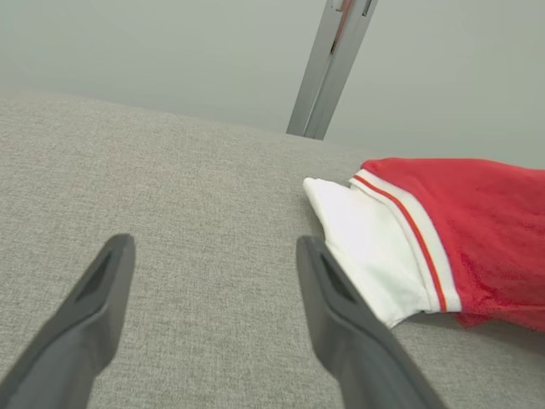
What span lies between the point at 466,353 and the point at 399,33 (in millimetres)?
605

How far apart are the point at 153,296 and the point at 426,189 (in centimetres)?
19.8

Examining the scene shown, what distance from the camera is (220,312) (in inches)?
8.69

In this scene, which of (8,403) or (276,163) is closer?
(8,403)

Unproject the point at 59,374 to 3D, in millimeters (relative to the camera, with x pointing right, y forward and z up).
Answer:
(-35, 62, -29)

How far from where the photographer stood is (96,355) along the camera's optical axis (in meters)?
0.075

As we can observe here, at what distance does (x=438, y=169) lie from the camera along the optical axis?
1.000 ft

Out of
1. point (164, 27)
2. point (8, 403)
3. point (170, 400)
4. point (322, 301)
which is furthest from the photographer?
point (164, 27)

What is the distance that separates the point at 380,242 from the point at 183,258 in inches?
5.00

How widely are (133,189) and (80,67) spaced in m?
0.513

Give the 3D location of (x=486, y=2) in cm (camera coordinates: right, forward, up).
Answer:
(33.4, 71.2, 31.7)

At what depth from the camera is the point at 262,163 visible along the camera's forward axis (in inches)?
14.89

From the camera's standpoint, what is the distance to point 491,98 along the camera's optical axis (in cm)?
80.4

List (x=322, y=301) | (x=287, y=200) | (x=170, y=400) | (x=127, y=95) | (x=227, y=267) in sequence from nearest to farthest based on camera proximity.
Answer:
1. (x=322, y=301)
2. (x=170, y=400)
3. (x=227, y=267)
4. (x=287, y=200)
5. (x=127, y=95)

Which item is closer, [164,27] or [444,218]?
[444,218]

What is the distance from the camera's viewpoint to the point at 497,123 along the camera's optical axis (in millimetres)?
833

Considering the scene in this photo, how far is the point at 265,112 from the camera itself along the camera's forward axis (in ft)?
2.527

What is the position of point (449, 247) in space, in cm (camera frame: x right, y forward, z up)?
(10.8, 27.3, -2.7)

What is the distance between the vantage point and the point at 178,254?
0.805ft

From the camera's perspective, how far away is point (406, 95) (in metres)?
0.784

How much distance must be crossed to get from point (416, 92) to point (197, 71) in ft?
1.273

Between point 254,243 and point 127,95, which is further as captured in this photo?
point 127,95

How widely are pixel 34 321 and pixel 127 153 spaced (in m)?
0.179
